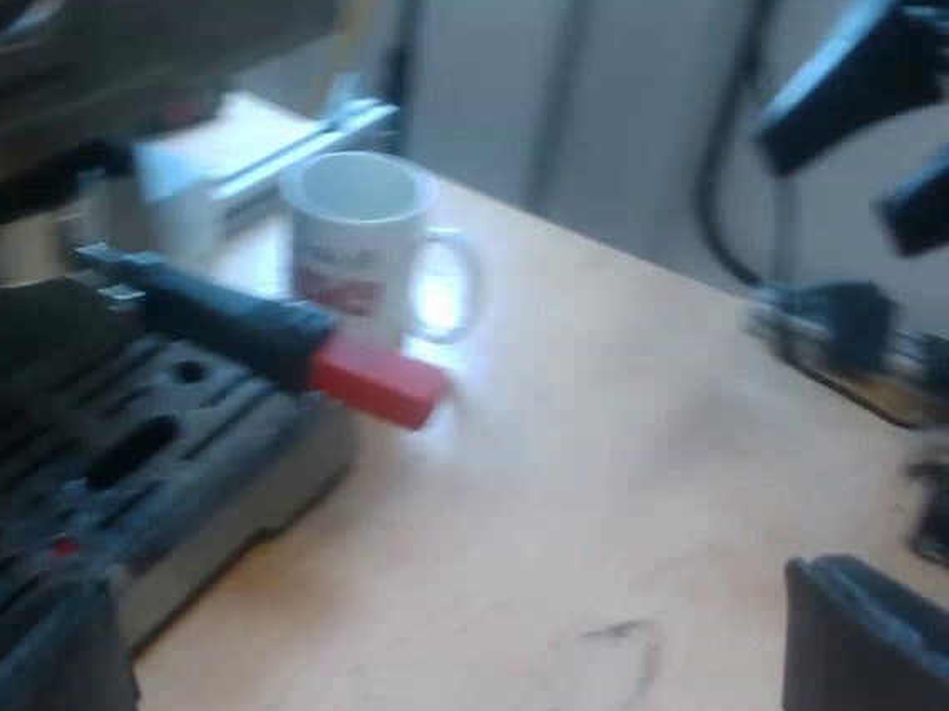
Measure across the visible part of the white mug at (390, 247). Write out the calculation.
Physical span ≈ 10.0 cm
Edges: (292, 256), (469, 241)
Span in the image = sqrt((469 - 292)^2 + (256 - 241)^2) = 178 px
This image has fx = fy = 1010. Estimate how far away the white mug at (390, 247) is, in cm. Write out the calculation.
Depth = focal length * physical span / span in the image = 1010 * 10.0 / 178 = 56.7 cm
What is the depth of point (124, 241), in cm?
50.1
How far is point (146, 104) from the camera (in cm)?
32.5
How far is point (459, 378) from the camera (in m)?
0.60
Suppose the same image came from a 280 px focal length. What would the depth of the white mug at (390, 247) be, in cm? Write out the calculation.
Depth = focal length * physical span / span in the image = 280 * 10.0 / 178 = 15.7 cm
